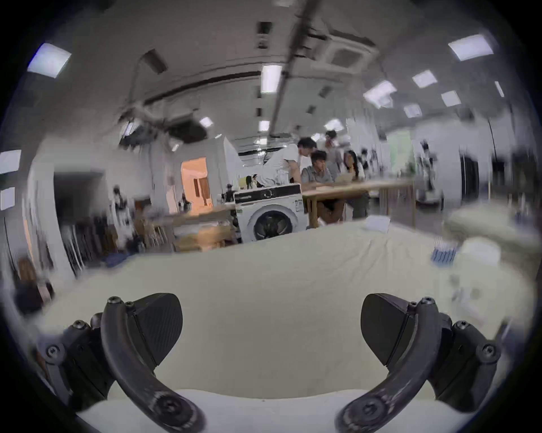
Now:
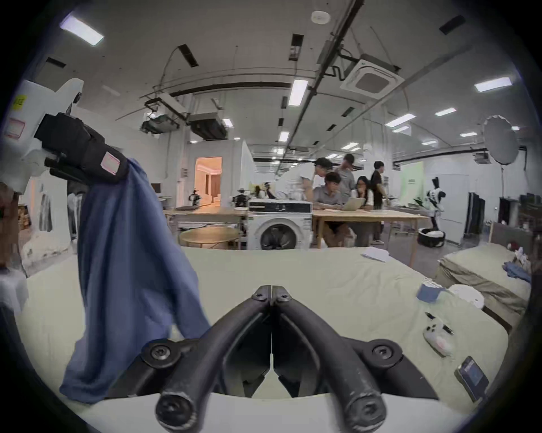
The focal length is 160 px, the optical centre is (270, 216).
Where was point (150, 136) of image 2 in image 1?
[130, 151]
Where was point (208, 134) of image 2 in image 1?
[187, 137]
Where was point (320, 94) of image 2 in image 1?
[294, 77]
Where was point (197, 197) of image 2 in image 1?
[187, 202]
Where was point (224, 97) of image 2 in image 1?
[197, 96]
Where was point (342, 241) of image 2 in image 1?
[340, 217]
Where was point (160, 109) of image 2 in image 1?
[135, 121]
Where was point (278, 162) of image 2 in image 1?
[263, 153]
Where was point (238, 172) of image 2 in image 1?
[225, 169]
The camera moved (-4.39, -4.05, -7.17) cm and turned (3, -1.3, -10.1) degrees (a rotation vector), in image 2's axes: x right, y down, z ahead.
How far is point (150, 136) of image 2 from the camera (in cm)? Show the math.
Same point in image 1: (130, 151)
Lens distortion: too large to triangulate
Depth ~ 418.7 cm
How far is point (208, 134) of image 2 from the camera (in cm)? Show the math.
Same point in image 1: (187, 137)
Lens distortion: too large to triangulate
Depth ~ 515.1 cm
